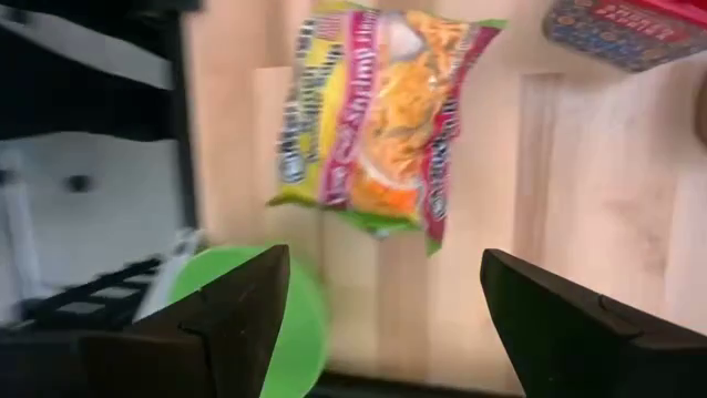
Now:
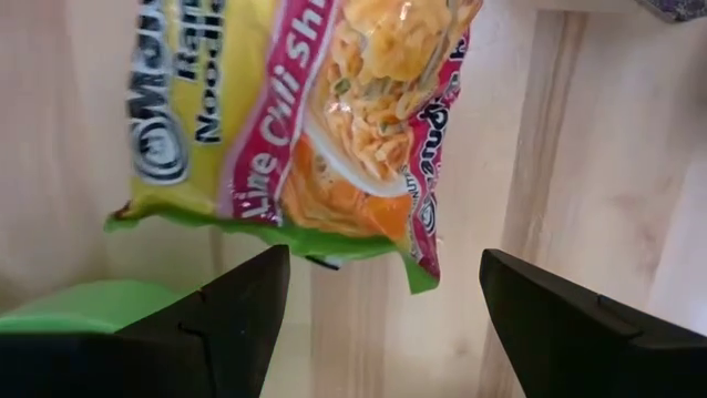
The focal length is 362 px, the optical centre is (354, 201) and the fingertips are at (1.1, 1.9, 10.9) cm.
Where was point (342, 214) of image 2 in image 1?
[377, 200]
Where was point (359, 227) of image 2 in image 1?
[388, 208]
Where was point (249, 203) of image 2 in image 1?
[333, 195]
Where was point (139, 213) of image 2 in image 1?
[280, 201]
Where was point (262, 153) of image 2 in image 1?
[336, 165]
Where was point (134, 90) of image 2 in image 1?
[280, 140]
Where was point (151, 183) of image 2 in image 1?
[286, 185]
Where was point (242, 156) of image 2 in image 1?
[329, 170]
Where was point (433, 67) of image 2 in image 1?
[428, 119]
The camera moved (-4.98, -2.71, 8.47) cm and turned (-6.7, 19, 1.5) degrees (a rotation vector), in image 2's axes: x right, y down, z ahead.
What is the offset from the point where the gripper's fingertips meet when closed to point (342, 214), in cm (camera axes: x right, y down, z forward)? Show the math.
Match in image 1: (377, 200)
Lens distortion: small
With the camera's turn undone = (377, 200) rotated by (6.7, -19, -1.5) degrees = (253, 157)
Disparity in x = 253 - 342 = -89 px
Pixels from centre = 253 - 354 = -101 px
Depth = (focal length * move right - pixels from centre * move ahead) / disparity = (362 * (-4.98) - (-101) * 8.47) / (-89) = (-1802.76 - (-855.47)) / (-89) = -947.29 / (-89) = 10.6 cm
Right of the camera = (x - centre x) * depth / focal length = (342 - 354) * 10.6 / 362 = -0.4 cm
Down from the camera = (y - centre y) * depth / focal length = (214 - 201) * 10.6 / 362 = 0.4 cm
Offset = (right, down, depth) - fingertips = (-0.4, 0.4, 10.6) - (1.1, 1.9, 10.9) = (-1.5, -1.5, -0.3) cm
Between the fingers? maybe
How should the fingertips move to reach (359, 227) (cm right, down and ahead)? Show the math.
Match in image 1: (388, 208)
Lens distortion: small
With the camera's turn undone = (388, 208) rotated by (6.7, -19, -1.5) degrees = (266, 166)
Disparity in x = 266 - 359 = -93 px
Pixels from centre = 266 - 354 = -88 px
Depth = (focal length * move right - pixels from centre * move ahead) / disparity = (362 * (-4.98) - (-88) * 8.47) / (-93) = (-1802.76 - (-745.36)) / (-93) = -1057.4 / (-93) = 11.4 cm
Right of the camera = (x - centre x) * depth / focal length = (359 - 354) * 11.4 / 362 = 0.2 cm
Down from the camera = (y - centre y) * depth / focal length = (227 - 201) * 11.4 / 362 = 0.8 cm
Offset = (right, down, depth) - fingertips = (0.2, 0.8, 11.4) - (1.1, 1.9, 10.9) = (-0.9, -1.1, 0.5) cm
Between the fingers? maybe
